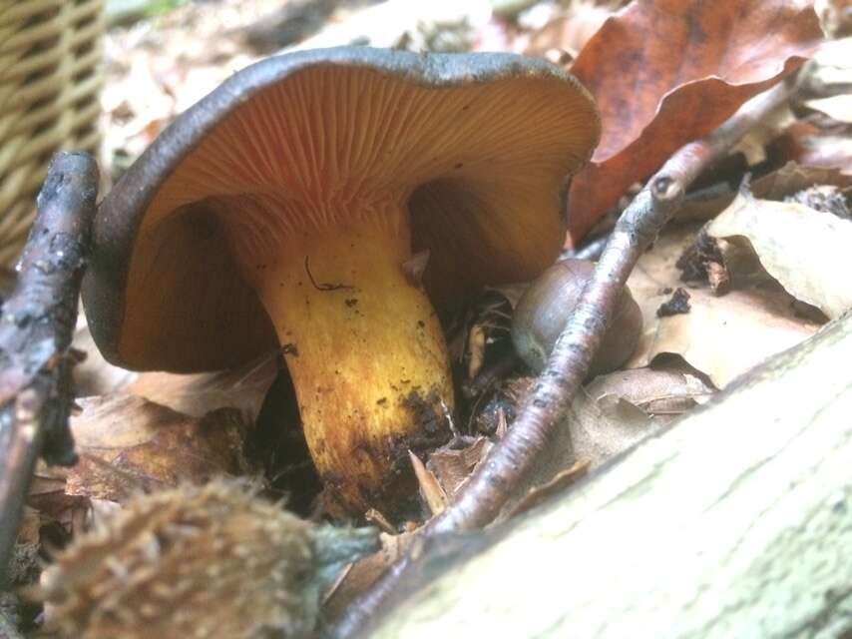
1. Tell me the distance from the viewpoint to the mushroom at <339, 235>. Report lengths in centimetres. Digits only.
16.4
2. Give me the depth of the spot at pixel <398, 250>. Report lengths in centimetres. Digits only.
16.9
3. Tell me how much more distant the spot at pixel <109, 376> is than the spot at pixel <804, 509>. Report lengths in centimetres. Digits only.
7.8
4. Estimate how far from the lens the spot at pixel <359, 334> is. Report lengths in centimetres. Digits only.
16.4
